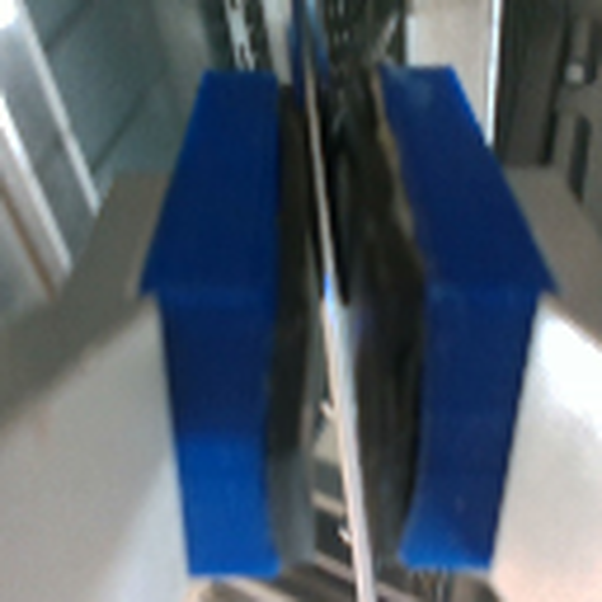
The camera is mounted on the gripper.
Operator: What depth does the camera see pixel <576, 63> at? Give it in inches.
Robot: 9.4 inches.
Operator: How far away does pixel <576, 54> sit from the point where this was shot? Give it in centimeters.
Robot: 24.1 centimeters.
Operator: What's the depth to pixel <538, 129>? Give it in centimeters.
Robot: 21.9 centimeters.
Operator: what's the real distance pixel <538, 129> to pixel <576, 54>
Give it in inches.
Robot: 1.7 inches.
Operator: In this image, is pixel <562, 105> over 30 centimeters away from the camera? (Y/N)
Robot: N.
